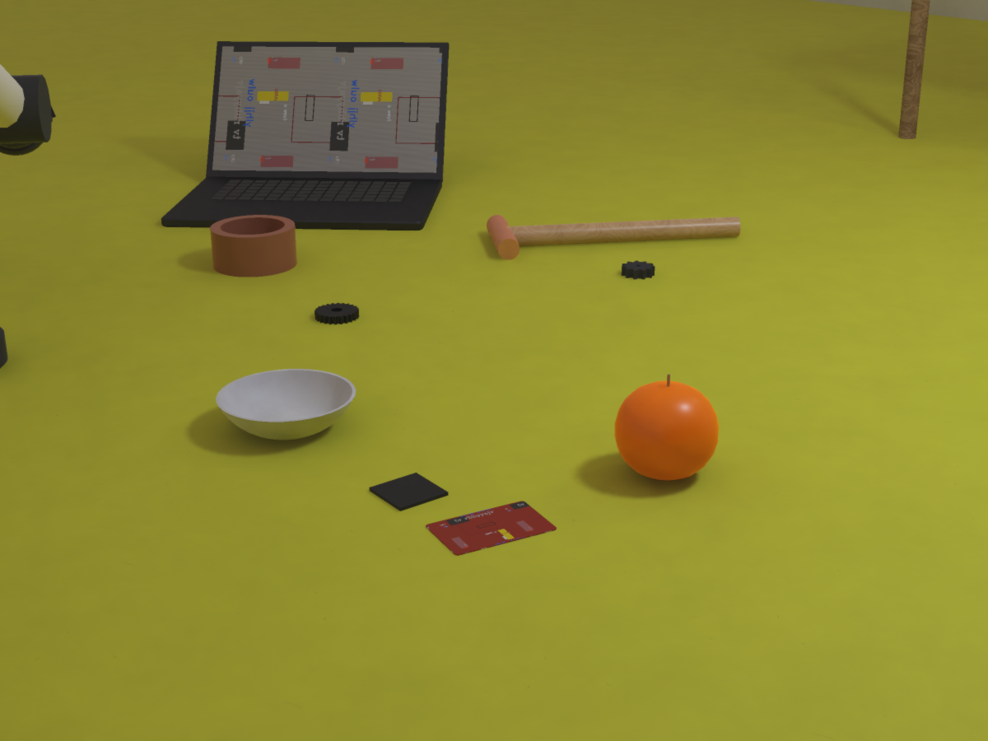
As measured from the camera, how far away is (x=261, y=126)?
2.077 metres

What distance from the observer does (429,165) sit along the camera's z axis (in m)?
2.047

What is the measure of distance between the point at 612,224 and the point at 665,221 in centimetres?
6.9

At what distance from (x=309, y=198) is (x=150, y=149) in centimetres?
48.2

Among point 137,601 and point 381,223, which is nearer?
point 137,601

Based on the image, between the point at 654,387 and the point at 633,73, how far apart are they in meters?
1.912

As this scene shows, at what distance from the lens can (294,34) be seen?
348.7 cm

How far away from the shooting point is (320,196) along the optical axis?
6.401ft

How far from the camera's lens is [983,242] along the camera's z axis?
5.798ft

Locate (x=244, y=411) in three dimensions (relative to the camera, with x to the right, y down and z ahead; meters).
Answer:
(-0.221, 0.036, 1.256)

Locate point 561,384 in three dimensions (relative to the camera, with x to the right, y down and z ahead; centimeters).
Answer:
(6.4, 1.4, 133.6)

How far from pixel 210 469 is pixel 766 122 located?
156.0cm

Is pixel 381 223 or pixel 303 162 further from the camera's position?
pixel 303 162

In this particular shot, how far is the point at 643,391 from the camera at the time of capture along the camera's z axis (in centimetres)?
112.7

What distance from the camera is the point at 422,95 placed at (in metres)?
2.070

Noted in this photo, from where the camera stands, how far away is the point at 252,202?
1928mm

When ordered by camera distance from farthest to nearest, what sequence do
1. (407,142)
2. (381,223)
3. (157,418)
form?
1. (407,142)
2. (381,223)
3. (157,418)

